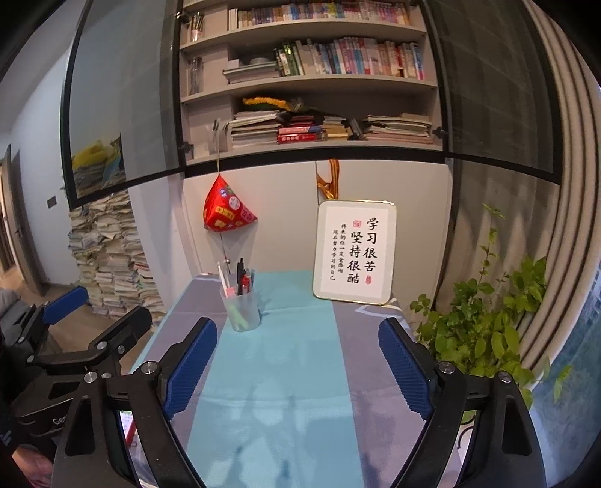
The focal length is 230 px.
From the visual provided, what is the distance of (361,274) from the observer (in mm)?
524

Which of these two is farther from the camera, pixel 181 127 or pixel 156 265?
pixel 156 265

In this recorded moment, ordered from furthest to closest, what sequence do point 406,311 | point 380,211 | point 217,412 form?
point 406,311 → point 380,211 → point 217,412

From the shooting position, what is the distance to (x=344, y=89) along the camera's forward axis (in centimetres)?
76.5

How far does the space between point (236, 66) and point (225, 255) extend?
0.777 meters

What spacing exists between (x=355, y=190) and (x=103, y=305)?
1761 millimetres

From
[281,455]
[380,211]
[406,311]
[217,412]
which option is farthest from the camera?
[406,311]

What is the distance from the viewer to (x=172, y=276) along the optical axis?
0.912 m

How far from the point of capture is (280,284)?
0.637m

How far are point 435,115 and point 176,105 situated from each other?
1010mm

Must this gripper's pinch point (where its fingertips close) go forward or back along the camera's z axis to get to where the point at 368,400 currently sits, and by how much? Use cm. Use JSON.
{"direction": "forward", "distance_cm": 17.1}

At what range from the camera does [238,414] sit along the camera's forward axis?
0.954 ft

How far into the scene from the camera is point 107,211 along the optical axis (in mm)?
887

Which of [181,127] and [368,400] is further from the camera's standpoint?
[181,127]

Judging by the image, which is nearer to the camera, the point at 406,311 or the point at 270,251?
the point at 270,251

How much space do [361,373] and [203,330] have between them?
1.113ft

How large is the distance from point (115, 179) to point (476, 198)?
1195 millimetres

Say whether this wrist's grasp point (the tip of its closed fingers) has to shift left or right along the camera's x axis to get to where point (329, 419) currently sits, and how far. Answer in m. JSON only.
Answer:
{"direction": "right", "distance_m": 0.045}

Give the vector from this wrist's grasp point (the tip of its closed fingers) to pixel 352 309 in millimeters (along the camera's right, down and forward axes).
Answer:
(121, 86, 381)

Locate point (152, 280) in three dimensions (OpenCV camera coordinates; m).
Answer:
(-0.780, 0.127, 1.053)

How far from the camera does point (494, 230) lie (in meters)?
0.425

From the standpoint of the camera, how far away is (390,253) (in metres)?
0.501

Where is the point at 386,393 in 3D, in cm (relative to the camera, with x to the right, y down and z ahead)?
(14.1, 22.0, 30.6)

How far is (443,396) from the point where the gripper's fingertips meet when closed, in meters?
0.088

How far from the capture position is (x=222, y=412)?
29.2 cm

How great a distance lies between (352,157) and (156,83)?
2.582ft

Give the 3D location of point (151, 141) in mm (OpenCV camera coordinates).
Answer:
(-498, -390, 598)
